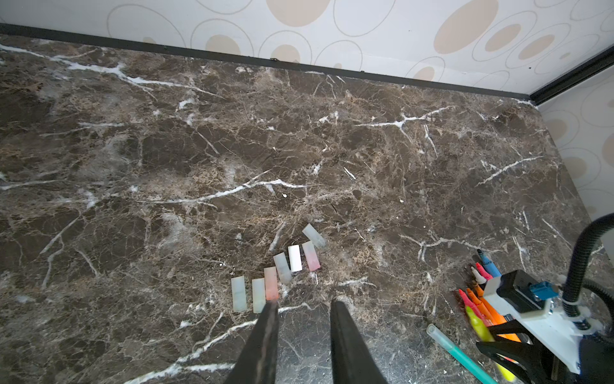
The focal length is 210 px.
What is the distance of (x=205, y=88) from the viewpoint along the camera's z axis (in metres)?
0.329

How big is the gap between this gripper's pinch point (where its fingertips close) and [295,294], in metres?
0.203

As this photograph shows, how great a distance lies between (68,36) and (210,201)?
0.300 metres

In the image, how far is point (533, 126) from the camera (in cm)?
56.3

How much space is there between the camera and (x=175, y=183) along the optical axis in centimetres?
27.9

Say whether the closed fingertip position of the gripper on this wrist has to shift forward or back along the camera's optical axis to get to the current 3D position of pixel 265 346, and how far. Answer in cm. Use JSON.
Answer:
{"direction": "back", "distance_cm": 2.6}

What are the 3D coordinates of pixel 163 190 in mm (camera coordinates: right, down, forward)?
(-179, -2, 273)

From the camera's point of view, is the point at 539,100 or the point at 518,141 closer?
the point at 518,141

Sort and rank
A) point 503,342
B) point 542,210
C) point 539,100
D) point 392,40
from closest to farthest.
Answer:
point 503,342
point 392,40
point 542,210
point 539,100

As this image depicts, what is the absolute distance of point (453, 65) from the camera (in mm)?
497

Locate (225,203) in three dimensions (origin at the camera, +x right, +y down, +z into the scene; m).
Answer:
(-0.106, 0.015, 0.290)

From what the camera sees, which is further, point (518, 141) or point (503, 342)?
point (518, 141)

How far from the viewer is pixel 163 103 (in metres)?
0.305

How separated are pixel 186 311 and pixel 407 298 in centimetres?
30.2

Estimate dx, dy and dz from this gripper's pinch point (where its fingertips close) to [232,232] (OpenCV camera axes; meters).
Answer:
(-0.094, 0.000, 0.187)

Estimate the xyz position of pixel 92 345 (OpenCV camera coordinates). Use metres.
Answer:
(-0.213, 0.144, 0.215)

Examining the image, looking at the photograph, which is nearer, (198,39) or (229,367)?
(229,367)

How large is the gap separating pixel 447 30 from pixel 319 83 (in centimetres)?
27.0

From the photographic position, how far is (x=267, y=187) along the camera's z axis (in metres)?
0.313

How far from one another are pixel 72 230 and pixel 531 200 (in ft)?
2.604

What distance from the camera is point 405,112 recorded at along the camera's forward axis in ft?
1.445

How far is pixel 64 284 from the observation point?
0.222m

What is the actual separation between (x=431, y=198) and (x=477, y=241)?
115mm

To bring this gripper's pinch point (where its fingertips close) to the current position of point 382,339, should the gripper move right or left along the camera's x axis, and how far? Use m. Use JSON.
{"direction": "right", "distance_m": 0.108}

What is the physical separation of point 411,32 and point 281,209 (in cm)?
39.9

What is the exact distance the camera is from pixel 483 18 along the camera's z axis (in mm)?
402

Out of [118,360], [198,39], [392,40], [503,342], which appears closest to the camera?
[118,360]
